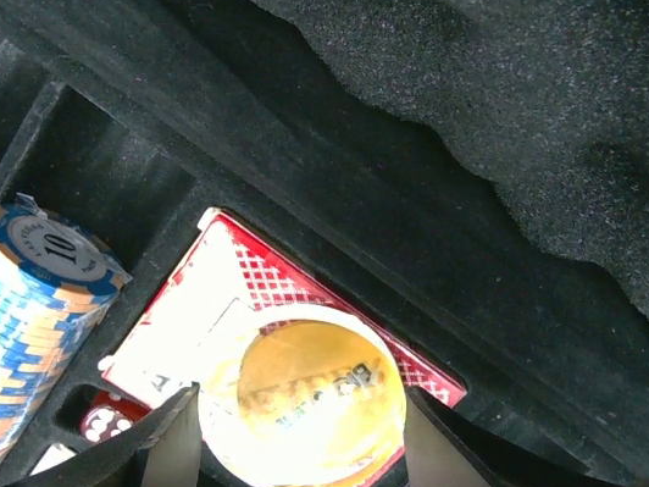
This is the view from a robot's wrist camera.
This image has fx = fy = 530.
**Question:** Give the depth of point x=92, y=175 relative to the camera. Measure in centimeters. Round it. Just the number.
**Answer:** 16

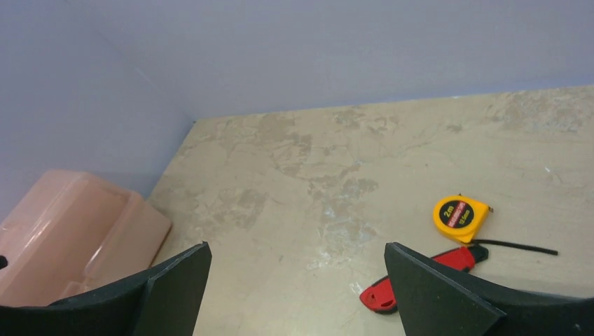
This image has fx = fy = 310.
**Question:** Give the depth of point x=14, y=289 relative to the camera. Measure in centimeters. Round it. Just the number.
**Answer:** 46

